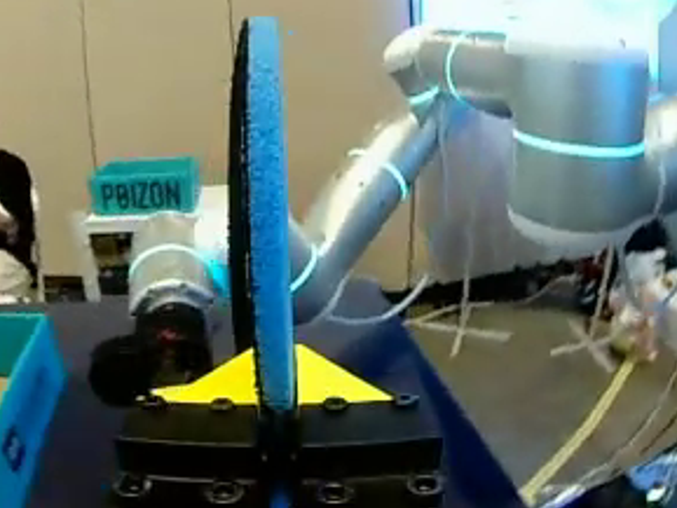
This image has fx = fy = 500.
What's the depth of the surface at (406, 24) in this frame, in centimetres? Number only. 196
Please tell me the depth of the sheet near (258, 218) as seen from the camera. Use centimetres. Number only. 9
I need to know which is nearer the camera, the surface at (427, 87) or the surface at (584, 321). surface at (427, 87)
